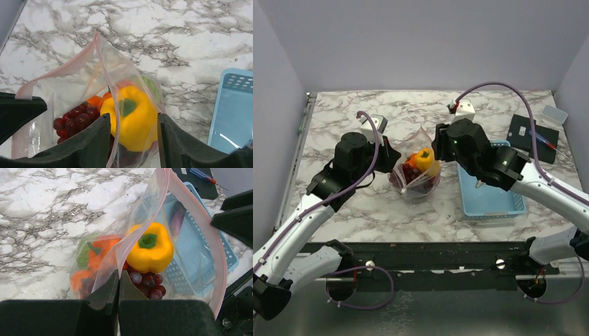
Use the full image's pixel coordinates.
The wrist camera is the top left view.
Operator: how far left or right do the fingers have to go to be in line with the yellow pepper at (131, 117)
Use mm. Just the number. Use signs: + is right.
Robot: -7
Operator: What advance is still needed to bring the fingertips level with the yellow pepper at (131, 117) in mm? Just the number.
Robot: 41
